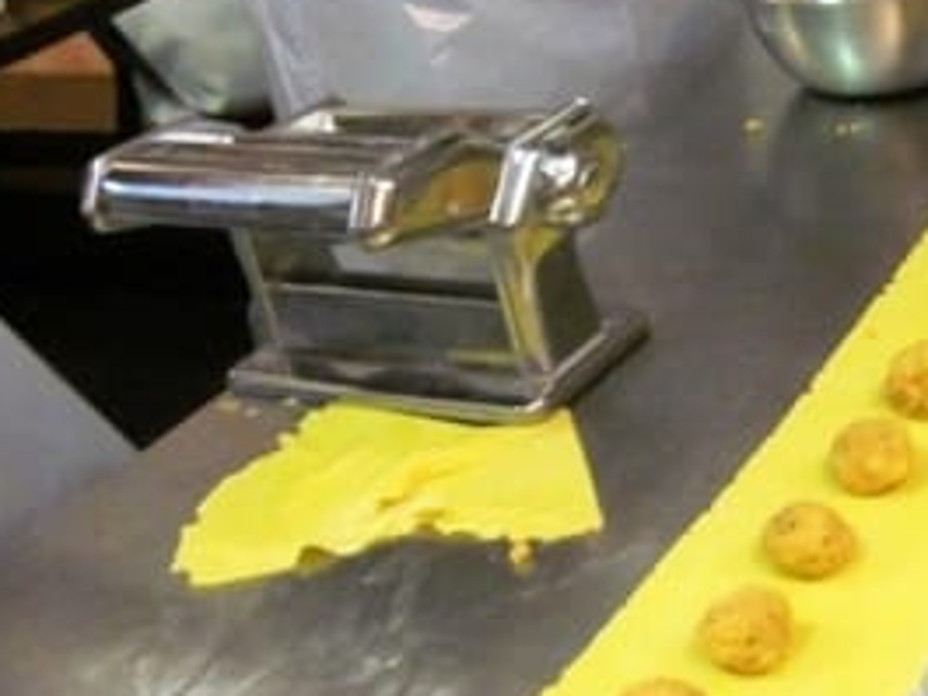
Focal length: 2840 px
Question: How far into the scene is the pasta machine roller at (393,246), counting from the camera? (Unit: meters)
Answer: about 1.29 metres

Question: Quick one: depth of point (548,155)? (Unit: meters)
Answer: about 1.30 metres

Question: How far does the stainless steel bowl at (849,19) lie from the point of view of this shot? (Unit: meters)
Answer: about 1.61 metres

